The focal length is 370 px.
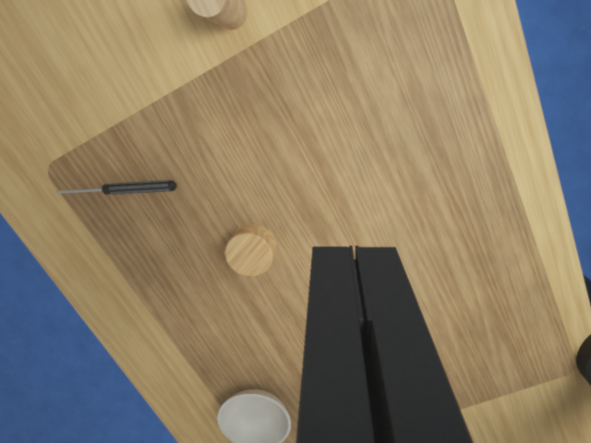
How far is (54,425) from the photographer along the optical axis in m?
1.421

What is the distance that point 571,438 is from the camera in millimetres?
432

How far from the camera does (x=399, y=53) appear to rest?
31.0 centimetres

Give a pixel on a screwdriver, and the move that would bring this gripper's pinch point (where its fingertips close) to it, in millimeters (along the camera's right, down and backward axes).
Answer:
(129, 187), offset (-179, -51, -256)

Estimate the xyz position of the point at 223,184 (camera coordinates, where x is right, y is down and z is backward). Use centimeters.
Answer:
(-7.1, -3.7, -37.0)

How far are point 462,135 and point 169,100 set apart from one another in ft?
0.892

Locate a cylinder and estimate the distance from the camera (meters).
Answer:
(250, 250), 0.362 meters

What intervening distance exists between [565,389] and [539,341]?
0.080 metres

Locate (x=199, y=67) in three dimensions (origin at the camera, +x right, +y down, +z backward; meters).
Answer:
(-0.085, -0.138, -0.335)

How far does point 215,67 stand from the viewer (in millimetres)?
333

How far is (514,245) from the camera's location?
14.01 inches

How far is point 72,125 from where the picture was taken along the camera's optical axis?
1.209 ft

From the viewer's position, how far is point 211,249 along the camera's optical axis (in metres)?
0.397

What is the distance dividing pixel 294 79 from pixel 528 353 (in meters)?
0.389

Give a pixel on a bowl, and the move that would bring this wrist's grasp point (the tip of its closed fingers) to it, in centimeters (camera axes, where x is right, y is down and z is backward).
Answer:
(254, 418), offset (-6.9, 23.1, -35.4)

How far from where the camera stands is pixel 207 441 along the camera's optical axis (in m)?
0.498

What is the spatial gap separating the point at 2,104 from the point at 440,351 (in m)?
0.515
